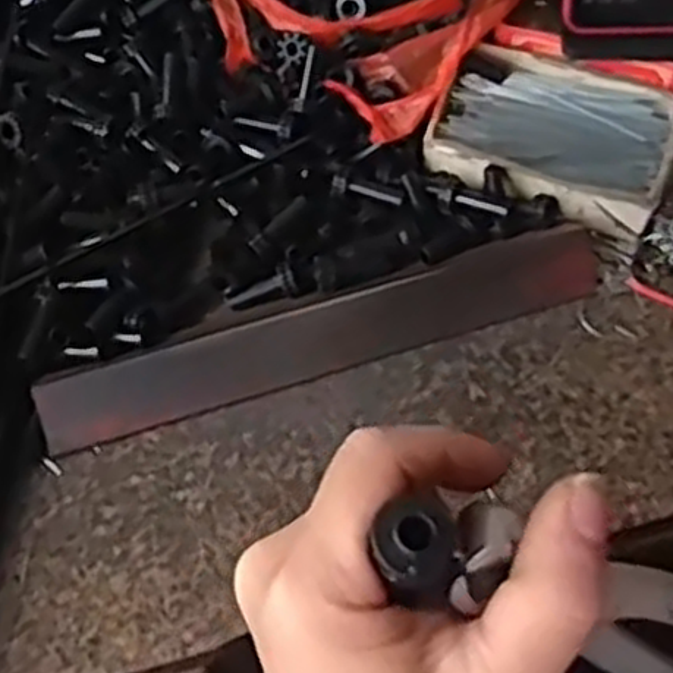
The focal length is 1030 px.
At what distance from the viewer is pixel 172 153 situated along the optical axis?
0.544 m

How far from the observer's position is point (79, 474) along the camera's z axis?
0.493 metres

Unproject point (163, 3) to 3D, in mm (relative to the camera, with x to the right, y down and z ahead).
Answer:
(-102, -196, 585)

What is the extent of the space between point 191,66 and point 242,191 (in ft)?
0.245

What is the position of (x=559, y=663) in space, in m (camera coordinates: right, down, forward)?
(0.048, 0.070, 0.232)

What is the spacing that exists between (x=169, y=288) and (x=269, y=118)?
4.35 inches

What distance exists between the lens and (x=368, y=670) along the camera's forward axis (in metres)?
0.232

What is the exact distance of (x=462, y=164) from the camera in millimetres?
548

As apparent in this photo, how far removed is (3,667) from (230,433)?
0.462 ft

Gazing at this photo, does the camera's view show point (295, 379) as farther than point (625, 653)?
Yes

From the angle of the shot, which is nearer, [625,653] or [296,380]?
[625,653]

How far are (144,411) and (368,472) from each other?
28.0 centimetres

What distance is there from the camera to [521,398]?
51.6 centimetres

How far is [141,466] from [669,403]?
25.9 centimetres

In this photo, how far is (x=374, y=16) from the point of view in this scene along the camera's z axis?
567 millimetres

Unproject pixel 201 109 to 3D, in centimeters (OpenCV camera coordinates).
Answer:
(-7.5, -12.6, 55.6)

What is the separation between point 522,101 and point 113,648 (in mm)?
355

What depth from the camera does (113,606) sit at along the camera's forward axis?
463 millimetres

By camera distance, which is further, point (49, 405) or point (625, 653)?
point (49, 405)

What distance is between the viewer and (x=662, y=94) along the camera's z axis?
22.54 inches

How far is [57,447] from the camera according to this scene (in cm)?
49.6
